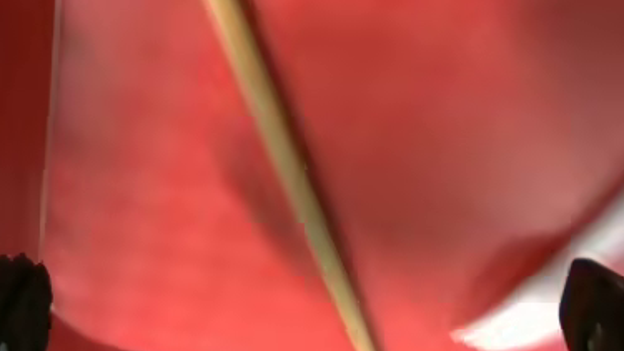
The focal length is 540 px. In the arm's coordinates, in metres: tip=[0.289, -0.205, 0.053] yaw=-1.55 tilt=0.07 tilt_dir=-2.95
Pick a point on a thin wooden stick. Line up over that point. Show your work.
Thin wooden stick: pixel (255, 97)
Where the gripper would land: (300, 114)
Error right in the picture ~ -0.012 m
Error up in the picture ~ 0.006 m
Picture right, in the arm's axes = (cos(yaw), sin(yaw)) = (cos(-1.55), sin(-1.55)) = (0.021, -1.000)
Picture up, in the arm's axes = (-sin(yaw), cos(yaw)) = (1.000, 0.021)
Move = error right * picture right + error up * picture up = -0.012 * (0.021, -1.000) + 0.006 * (1.000, 0.021) = (0.006, 0.012) m
New position = tip + move = (0.289, -0.205) + (0.006, 0.012) = (0.295, -0.193) m
Length of the move = sqrt(0.006**2 + 0.012**2) = 0.013 m
Lined up to begin with (within 0.02 m)? 0.013 < 0.02, so yes
